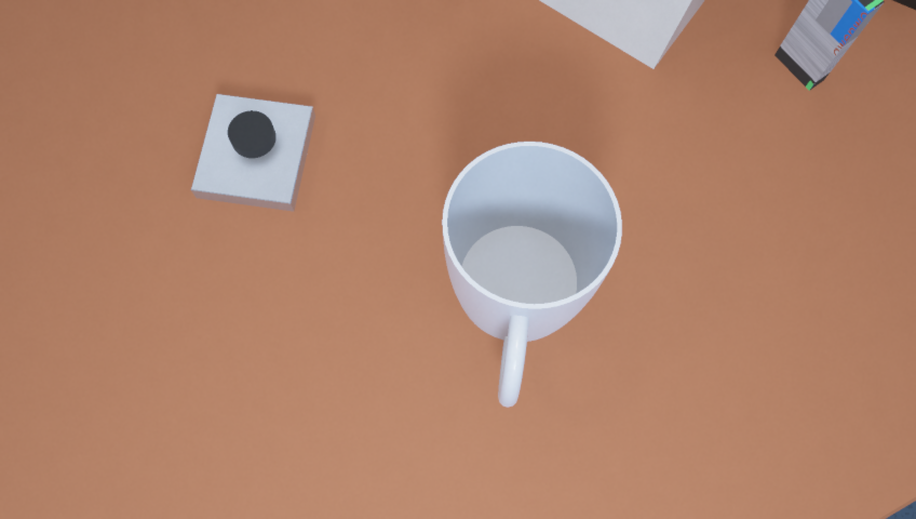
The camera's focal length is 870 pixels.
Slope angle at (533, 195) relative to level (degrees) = 85
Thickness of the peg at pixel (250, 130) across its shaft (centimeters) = 2.8
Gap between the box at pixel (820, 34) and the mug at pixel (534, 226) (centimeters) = 19.1
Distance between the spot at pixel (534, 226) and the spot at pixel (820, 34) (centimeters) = 21.2
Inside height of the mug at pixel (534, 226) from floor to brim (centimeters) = 9.5
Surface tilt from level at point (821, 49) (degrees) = 90
